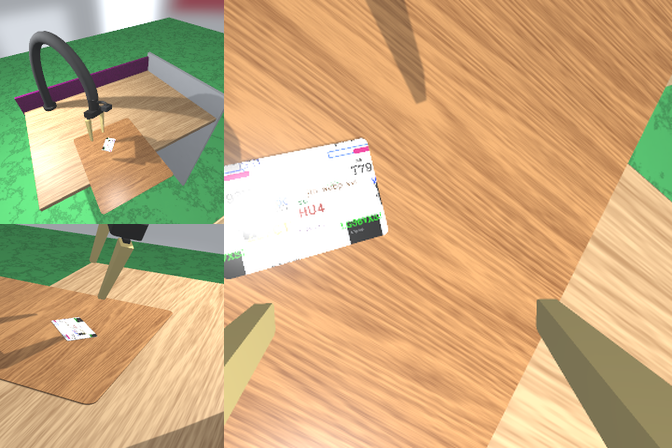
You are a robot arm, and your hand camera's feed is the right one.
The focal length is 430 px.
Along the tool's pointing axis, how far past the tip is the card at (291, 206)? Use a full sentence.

The approach depth from the fingertips to the card at (291, 206) is about 0.069m.

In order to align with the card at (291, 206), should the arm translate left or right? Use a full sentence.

With the gripper as reference, the card at (291, 206) sits to the left.

